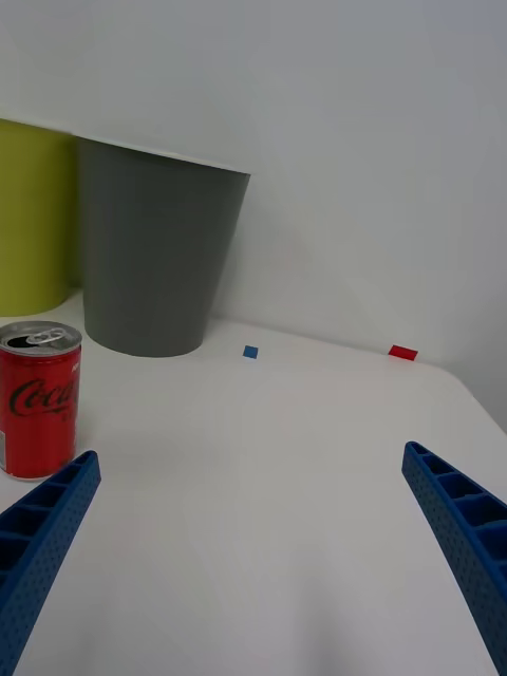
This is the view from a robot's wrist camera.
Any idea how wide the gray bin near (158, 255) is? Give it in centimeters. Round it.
16 cm

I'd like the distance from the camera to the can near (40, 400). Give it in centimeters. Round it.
26 cm

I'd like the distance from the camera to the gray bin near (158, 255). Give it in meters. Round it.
0.45 m

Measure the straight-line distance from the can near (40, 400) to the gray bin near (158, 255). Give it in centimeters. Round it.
23 cm

